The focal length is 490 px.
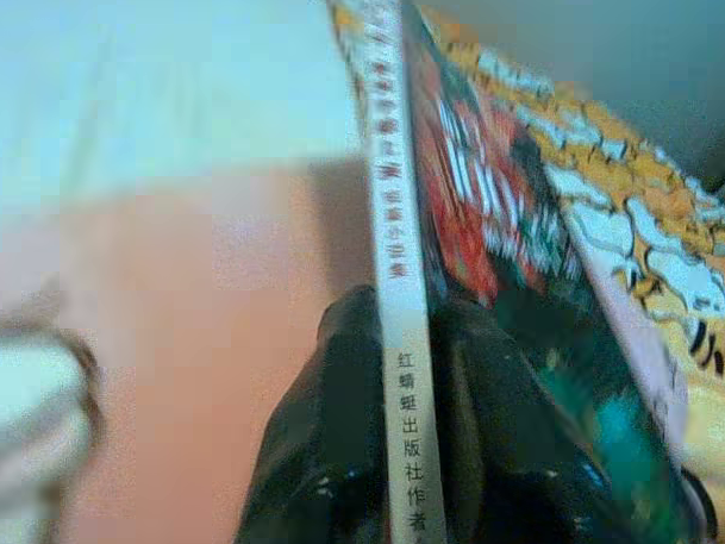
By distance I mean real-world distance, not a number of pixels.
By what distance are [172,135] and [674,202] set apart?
2.543 feet

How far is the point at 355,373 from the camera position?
6.8cm

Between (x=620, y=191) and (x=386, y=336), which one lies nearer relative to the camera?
(x=386, y=336)

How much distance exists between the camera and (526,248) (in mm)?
177

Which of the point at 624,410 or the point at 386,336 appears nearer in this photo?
the point at 386,336

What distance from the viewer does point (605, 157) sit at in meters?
0.838

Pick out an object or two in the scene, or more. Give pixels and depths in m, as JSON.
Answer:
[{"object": "book", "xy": [394, 283], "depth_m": 0.087}]

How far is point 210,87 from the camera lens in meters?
0.497

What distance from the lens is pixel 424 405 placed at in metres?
0.076

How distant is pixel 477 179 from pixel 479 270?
4.0 cm

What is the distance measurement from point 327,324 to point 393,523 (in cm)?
3.3

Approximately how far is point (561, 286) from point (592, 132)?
0.880 metres

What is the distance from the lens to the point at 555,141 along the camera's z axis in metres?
0.796

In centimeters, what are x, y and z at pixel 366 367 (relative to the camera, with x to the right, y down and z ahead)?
(0.1, 1.4, 6.9)

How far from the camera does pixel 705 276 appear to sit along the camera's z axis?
592 mm

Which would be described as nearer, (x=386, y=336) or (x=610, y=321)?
(x=386, y=336)

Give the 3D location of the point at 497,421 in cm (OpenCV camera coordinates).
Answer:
(1.7, 1.9, 6.1)

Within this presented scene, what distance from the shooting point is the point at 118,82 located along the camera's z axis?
1.446 ft
